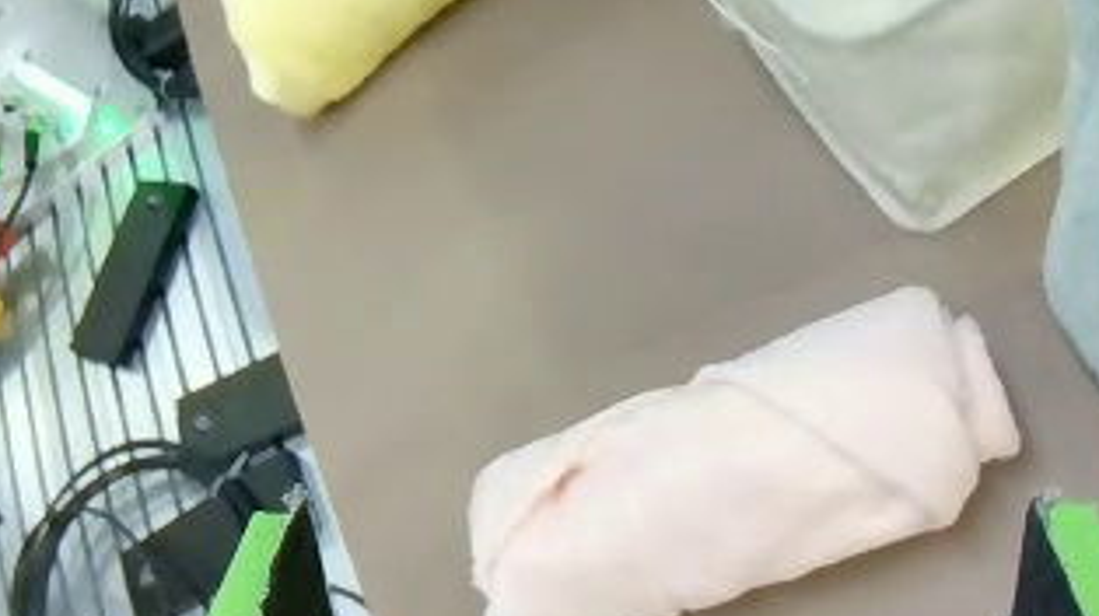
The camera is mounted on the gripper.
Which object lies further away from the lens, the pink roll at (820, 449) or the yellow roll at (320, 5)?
the yellow roll

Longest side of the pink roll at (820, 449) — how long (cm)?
21.2 cm

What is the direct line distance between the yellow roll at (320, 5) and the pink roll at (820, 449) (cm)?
38.3 cm

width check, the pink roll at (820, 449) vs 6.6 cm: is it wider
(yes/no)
yes

